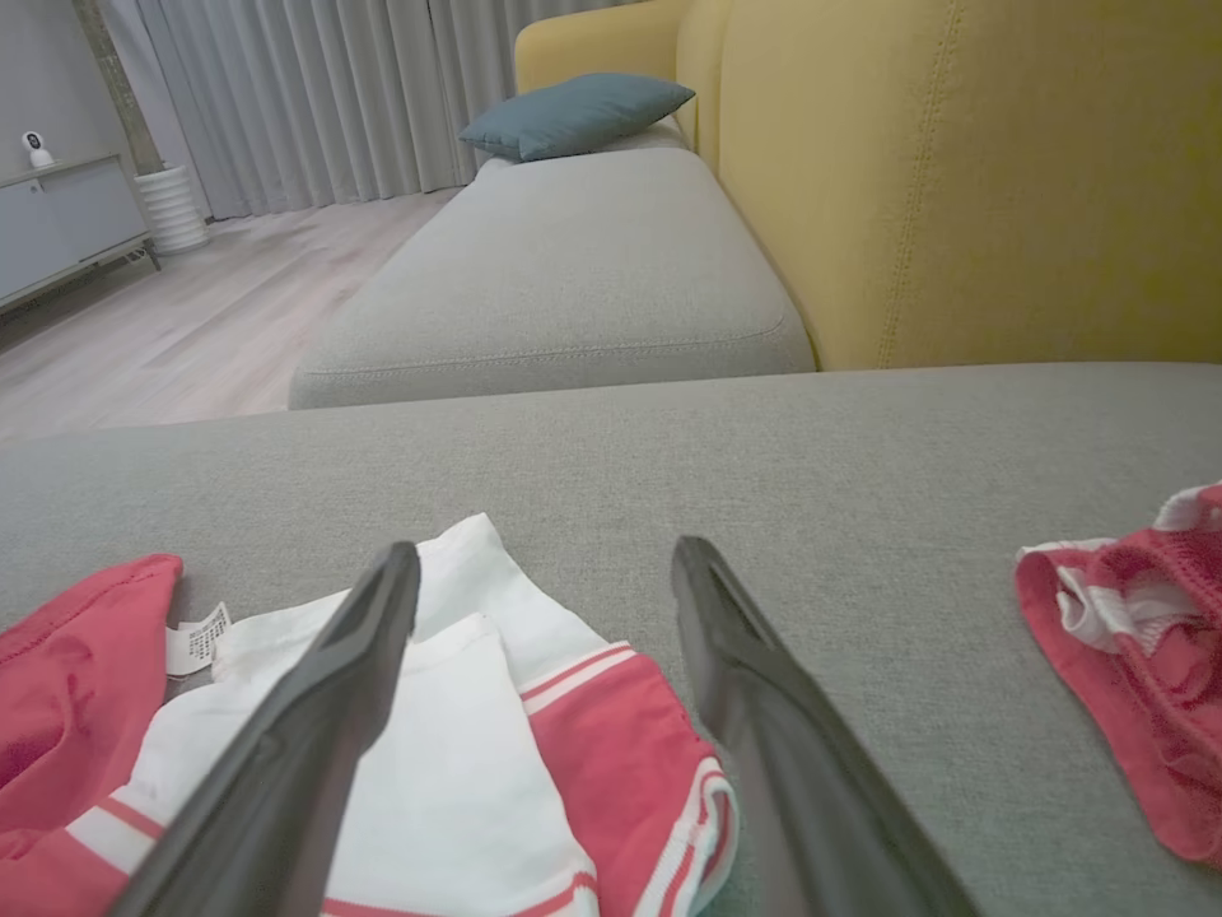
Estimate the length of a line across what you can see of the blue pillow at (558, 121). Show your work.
Real size ~ 53.0 cm
Edge pixels: (477, 147), (679, 84)
Apparent size = sqrt((679 - 477)**2 + (147 - 84)**2) = 212 px
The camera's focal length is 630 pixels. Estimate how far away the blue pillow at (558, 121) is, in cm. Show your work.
Depth = focal length * real size / apparent size = 630 * 53.0 / 212 = 157.5 cm
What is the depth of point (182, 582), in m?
0.313
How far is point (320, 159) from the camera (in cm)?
350.3
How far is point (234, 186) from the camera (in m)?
3.640
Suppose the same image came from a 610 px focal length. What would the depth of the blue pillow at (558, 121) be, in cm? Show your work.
Depth = focal length * real size / apparent size = 610 * 53.0 / 212 = 152.5 cm
